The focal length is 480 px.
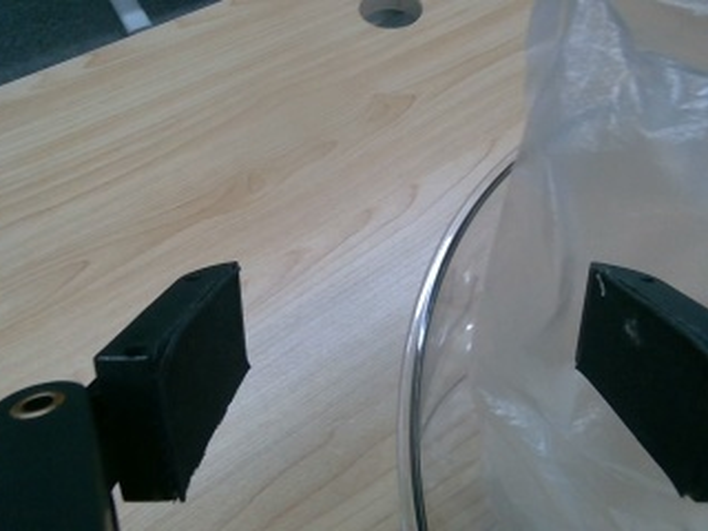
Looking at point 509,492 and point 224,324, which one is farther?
point 509,492

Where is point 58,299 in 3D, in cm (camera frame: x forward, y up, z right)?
(26.4, -1.9, -16.1)

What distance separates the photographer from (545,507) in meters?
0.200

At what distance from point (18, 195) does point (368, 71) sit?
0.241 meters

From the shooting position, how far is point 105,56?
1.178 feet

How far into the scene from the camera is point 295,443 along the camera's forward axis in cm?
22.5

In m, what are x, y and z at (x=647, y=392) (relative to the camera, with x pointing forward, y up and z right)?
(0.079, -0.022, 0.050)

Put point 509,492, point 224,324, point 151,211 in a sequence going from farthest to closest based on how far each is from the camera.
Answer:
point 151,211 > point 509,492 > point 224,324

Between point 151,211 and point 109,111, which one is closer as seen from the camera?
point 151,211

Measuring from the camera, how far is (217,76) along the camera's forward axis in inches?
13.62

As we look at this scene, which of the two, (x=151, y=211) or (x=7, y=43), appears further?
(x=7, y=43)

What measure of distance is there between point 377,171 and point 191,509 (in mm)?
207

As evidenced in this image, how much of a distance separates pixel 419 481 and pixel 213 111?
264 mm

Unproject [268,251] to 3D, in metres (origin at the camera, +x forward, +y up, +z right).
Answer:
(0.275, 0.008, -0.048)

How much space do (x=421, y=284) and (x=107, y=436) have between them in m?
0.210

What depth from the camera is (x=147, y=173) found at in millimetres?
305

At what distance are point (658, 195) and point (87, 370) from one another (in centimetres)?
32.4

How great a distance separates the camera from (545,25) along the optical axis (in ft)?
1.184

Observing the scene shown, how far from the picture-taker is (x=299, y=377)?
0.787 feet

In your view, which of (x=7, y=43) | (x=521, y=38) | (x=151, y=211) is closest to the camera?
(x=151, y=211)

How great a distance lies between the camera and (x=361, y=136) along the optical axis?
315 mm

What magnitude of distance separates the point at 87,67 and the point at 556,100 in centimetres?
33.3

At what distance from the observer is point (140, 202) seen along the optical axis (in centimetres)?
29.4

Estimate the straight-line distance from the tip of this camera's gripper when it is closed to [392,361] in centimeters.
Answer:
13.5

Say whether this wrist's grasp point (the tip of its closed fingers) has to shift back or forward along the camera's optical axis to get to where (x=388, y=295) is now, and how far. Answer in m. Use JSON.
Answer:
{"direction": "forward", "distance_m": 0.146}

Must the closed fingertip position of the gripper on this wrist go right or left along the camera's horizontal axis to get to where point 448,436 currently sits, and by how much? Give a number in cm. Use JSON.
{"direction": "right", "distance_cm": 3.2}

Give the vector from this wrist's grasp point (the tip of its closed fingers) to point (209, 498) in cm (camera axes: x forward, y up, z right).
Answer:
(10.2, -9.7, -7.7)
